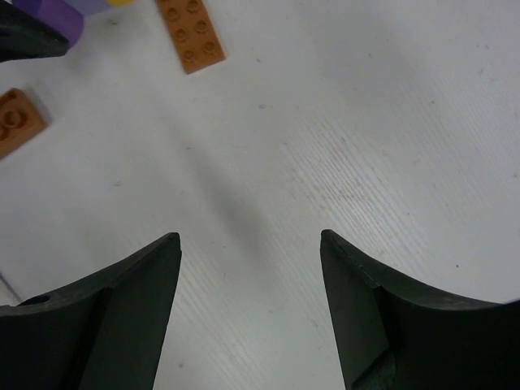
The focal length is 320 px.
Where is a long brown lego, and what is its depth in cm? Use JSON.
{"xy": [187, 18], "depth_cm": 22.9}
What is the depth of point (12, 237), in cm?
24.5
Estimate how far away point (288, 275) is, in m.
0.248
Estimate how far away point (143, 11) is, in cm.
23.8
